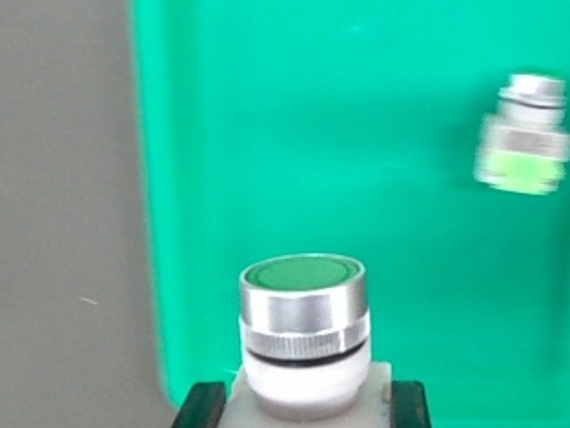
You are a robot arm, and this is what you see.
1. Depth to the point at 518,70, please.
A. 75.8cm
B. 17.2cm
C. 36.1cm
C.
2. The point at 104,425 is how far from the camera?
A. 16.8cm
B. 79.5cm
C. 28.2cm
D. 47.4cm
D.
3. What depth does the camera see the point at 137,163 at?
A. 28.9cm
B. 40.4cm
B.
